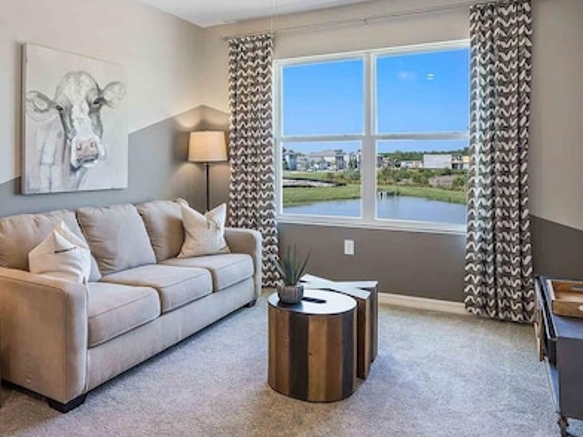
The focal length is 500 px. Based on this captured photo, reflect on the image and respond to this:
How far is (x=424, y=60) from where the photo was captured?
4374mm

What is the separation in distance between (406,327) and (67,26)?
10.8 ft

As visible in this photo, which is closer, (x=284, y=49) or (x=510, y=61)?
(x=510, y=61)

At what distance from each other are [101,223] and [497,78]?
10.2ft

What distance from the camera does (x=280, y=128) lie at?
494cm

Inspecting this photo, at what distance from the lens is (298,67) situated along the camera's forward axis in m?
4.83

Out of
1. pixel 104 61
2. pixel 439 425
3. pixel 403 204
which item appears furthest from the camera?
pixel 403 204

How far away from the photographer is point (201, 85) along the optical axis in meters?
5.06

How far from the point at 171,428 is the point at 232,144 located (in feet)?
10.2

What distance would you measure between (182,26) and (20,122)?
2159 millimetres

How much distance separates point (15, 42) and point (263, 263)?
2857 millimetres

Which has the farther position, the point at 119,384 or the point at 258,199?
the point at 258,199

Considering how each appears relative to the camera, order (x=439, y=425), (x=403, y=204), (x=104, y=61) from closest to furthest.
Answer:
1. (x=439, y=425)
2. (x=104, y=61)
3. (x=403, y=204)

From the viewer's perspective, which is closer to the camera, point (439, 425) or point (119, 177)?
point (439, 425)

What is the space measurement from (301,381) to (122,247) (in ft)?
5.27

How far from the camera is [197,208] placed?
5087mm

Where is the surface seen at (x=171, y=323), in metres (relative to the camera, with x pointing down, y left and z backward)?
(0.65, 0.75, -3.10)

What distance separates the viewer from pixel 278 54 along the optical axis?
4745 millimetres

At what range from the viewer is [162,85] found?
4.51 m

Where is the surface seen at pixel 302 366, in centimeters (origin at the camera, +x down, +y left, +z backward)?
(75, -5, -263)

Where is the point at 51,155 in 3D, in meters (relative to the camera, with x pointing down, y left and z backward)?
(-0.44, 1.68, -3.33)

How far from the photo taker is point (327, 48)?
4.58 metres

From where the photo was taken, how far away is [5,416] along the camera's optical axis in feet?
7.50
